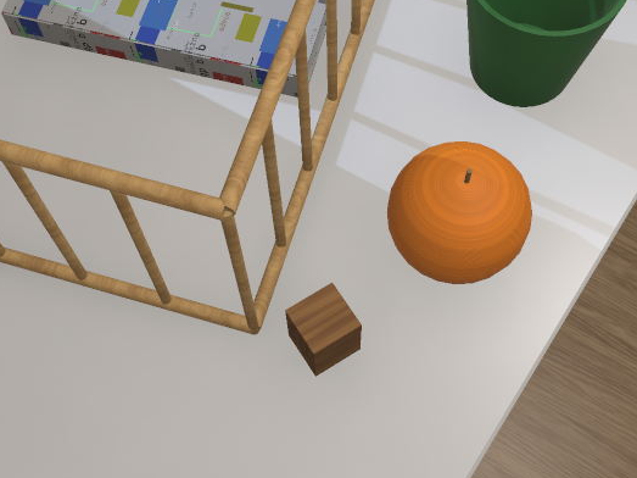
> Determine whether the spot at column 61, row 242 is positioned farther from the camera than the cup at column 540, row 0.
A. No
B. Yes
A
> Determine whether the block at column 324, row 328 is positioned farther from the camera than the spot at column 90, row 17.
A. No
B. Yes
A
> Determine whether the spot at column 481, row 62 is positioned farther from the camera than the spot at column 479, row 260.
A. No
B. Yes
B
> Determine whether the spot at column 456, row 474 is positioned farther from the camera than the spot at column 520, row 6.
A. Yes
B. No
B
> How long would a straight line from the cup at column 540, row 0 to the block at column 324, row 328 be?
A. 24.2 cm
B. 11.1 cm
A
> If you stretched a string from the spot at column 90, row 17 straight to the spot at column 479, row 260, how long would it be?
A. 27.3 cm
B. 11.0 cm
C. 43.1 cm
D. 17.4 cm
A
